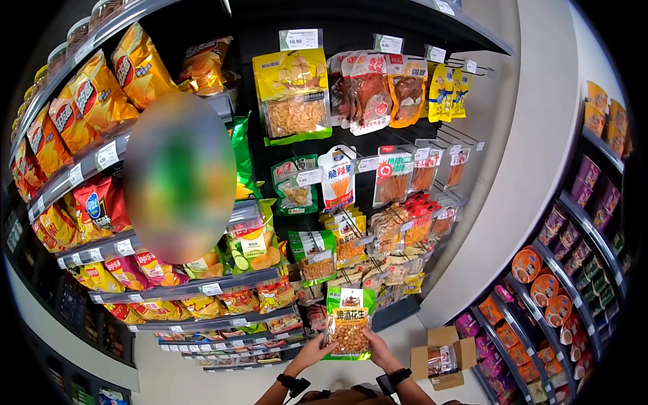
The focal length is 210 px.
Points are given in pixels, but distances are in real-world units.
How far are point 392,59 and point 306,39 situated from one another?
0.33 m

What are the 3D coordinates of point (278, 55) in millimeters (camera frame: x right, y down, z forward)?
(-97, -345, 397)

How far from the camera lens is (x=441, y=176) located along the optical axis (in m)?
0.80

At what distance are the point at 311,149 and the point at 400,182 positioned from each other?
344 mm

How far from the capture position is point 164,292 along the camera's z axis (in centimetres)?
47.1

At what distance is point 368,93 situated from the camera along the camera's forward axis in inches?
18.67

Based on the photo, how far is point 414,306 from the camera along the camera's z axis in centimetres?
134.7

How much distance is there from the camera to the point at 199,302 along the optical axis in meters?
0.58

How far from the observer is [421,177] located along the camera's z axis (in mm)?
786

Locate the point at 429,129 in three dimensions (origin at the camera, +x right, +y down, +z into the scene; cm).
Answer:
(51.3, -34.1, 84.4)

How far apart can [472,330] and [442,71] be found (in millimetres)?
1639

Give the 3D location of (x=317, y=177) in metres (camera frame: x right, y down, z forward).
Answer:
(-0.006, -0.057, 0.485)

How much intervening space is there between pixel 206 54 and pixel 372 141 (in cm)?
73.6

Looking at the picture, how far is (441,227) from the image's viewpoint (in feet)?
3.22

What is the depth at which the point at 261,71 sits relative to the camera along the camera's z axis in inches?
15.97

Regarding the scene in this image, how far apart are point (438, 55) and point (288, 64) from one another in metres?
0.39

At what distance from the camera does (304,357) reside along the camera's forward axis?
45.1 centimetres
